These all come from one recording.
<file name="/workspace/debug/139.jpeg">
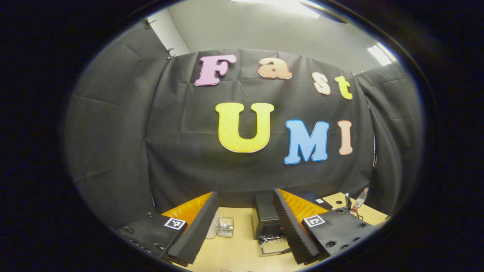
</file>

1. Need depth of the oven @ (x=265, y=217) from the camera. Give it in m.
0.370 meters
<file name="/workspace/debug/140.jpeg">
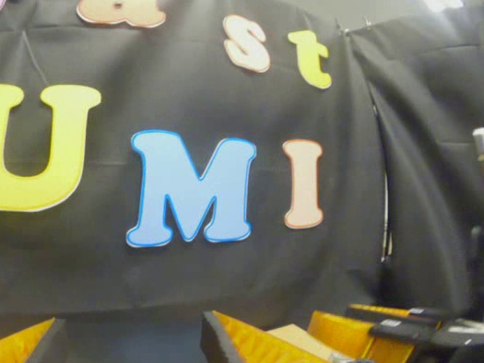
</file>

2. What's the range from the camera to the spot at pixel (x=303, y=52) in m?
1.017 meters
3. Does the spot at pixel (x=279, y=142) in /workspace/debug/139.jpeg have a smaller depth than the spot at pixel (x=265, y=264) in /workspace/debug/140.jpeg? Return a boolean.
True
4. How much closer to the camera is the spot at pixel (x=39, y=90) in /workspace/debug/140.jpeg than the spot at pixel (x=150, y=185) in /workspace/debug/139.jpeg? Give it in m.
0.136 meters
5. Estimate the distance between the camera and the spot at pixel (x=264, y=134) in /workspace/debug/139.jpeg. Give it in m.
0.708 meters
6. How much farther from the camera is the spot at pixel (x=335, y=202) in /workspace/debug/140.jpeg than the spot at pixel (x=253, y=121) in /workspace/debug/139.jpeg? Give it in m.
0.332 meters
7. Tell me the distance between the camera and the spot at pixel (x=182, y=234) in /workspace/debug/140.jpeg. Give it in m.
0.726 meters
